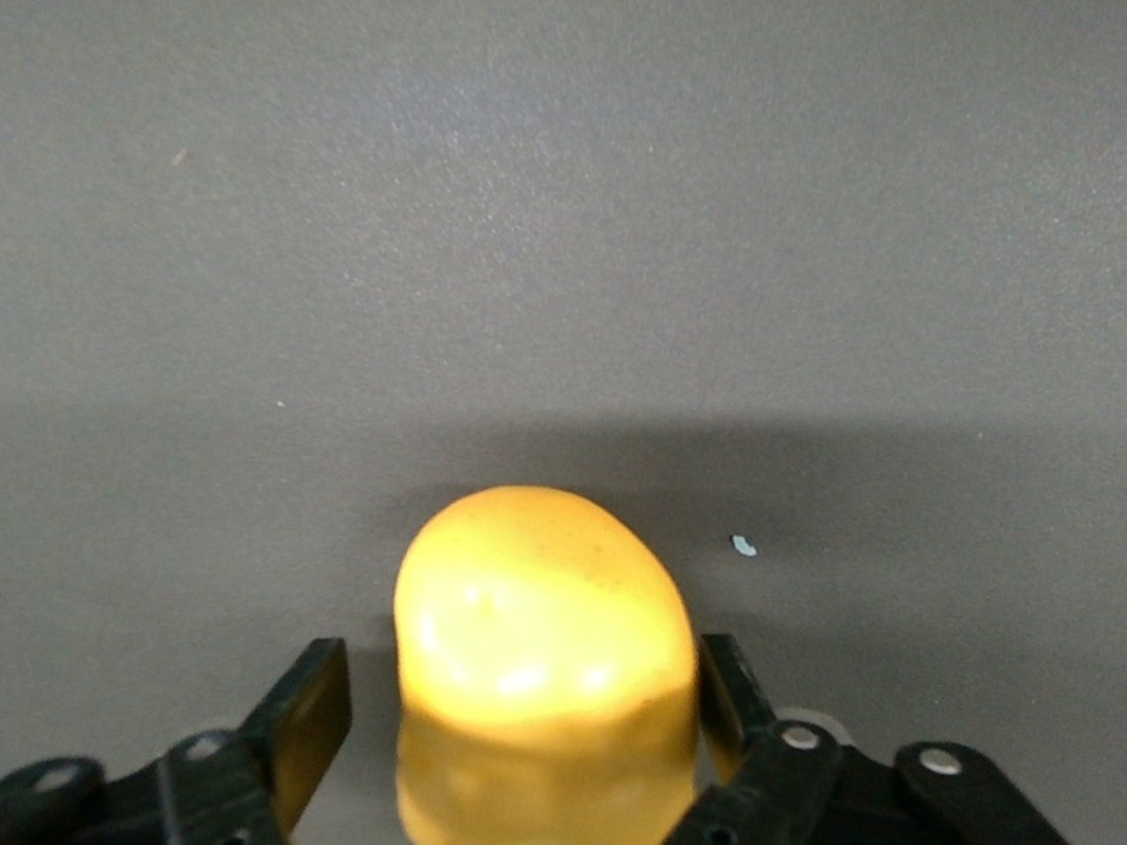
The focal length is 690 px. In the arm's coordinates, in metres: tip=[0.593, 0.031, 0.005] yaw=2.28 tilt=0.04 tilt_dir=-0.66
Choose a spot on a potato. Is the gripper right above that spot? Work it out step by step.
Potato: at (537, 599)
Spot straight below the gripper: (526, 688)
Error right in the picture: about 0.007 m
Error up in the picture: about 0.036 m
Picture right, in the arm's axes = (cos(yaw), sin(yaw)) = (cos(2.28), sin(2.28)) = (-0.651, 0.759)
Picture up, in the arm's axes = (-sin(yaw), cos(yaw)) = (-0.759, -0.651)
Move = error right * picture right + error up * picture up = 0.007 * (-0.651, 0.759) + 0.036 * (-0.759, -0.651) = (-0.032, -0.018) m
Target = tip + move = (0.593, 0.031) + (-0.032, -0.018) = (0.561, 0.013) m
Length of the move = sqrt((-0.032)^2 + (-0.018)^2) = 0.037 m
Lined up (within 0.02 m)? 0.037 >= 0.02, so no
